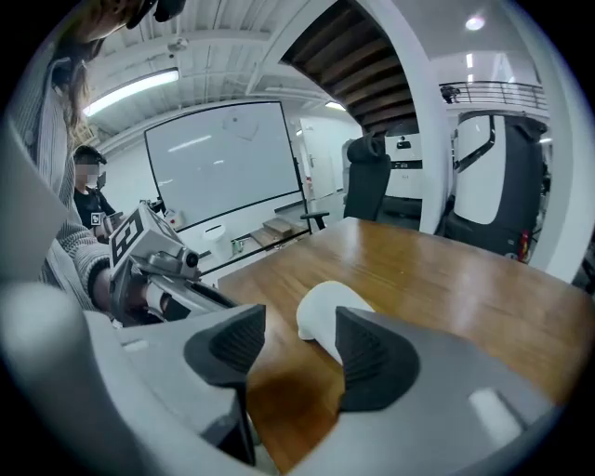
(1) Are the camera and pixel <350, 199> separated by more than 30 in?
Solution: Yes
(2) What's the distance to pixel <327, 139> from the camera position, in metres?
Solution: About 3.253 m.
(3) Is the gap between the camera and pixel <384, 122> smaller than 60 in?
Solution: No
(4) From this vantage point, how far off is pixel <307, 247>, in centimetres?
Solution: Roughly 46.0 cm.
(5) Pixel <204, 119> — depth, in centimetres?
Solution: About 77.2 cm.
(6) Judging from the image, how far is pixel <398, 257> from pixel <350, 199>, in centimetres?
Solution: The distance is about 73.3 cm.
